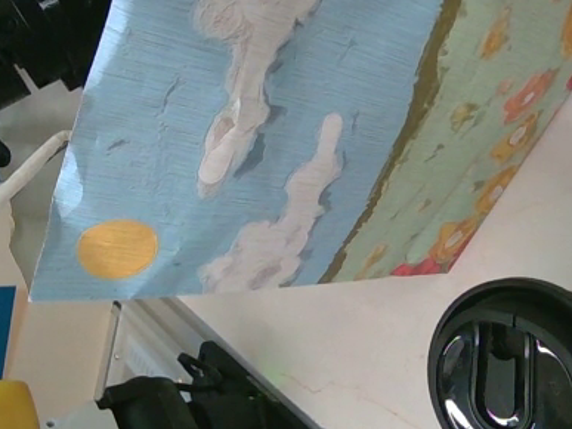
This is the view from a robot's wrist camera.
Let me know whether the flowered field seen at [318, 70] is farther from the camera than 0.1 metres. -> yes
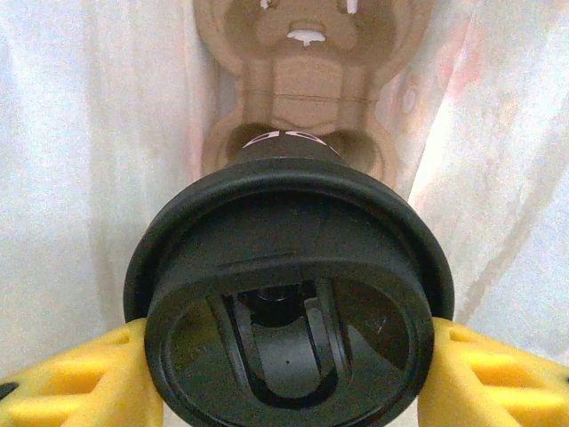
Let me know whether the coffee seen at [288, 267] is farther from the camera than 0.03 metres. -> yes
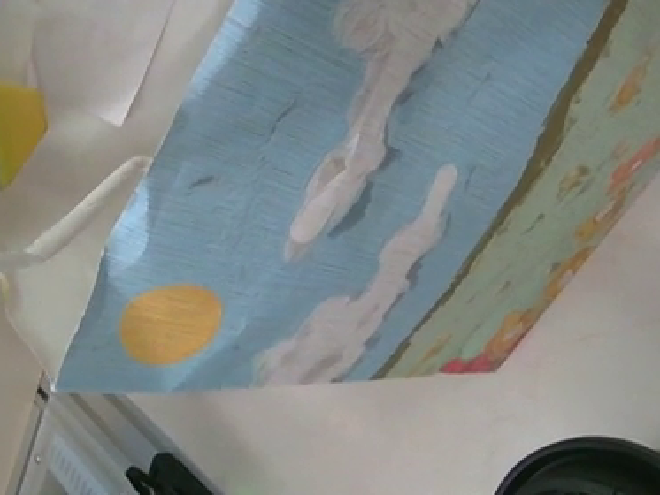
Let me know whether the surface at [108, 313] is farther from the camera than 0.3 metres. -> no
